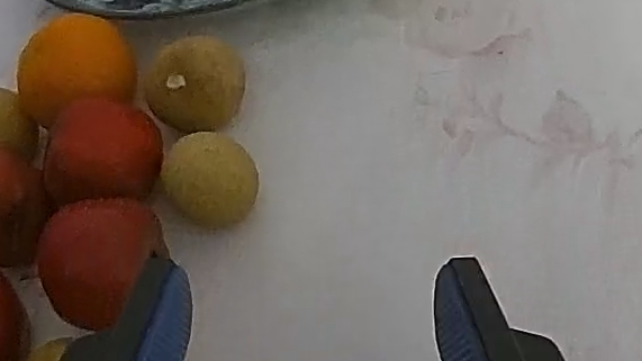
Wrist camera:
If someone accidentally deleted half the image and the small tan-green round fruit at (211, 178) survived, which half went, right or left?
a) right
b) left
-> a
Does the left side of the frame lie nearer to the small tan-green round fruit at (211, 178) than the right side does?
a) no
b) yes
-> b
